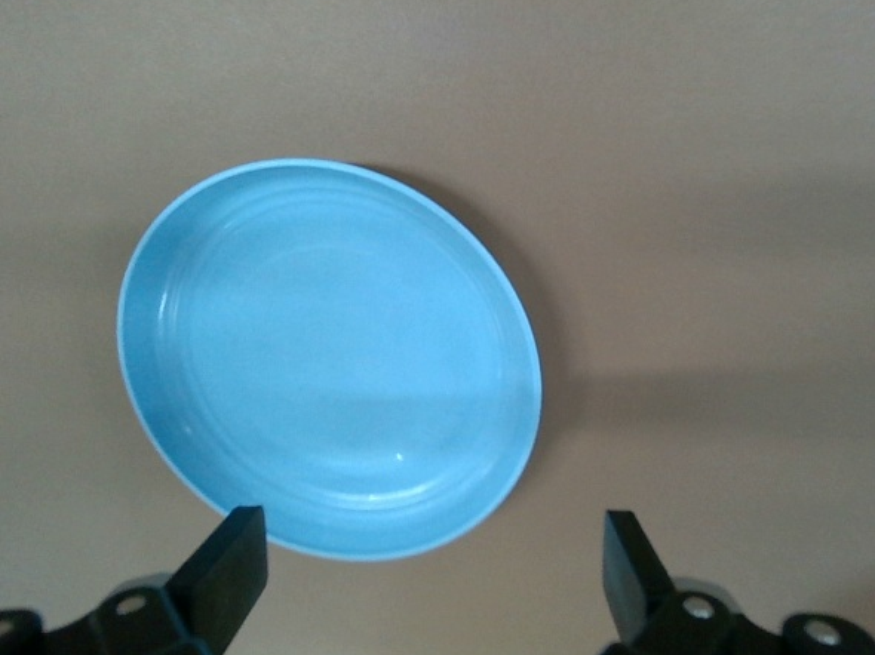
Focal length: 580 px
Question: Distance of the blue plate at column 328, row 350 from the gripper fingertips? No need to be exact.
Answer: The Euclidean distance from the gripper fingertips to the blue plate is 135 mm.

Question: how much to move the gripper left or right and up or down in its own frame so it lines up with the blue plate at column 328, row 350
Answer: To line the gripper up with the blue plate at column 328, row 350 in its own frame, it should move 60 mm left and 29 mm up.

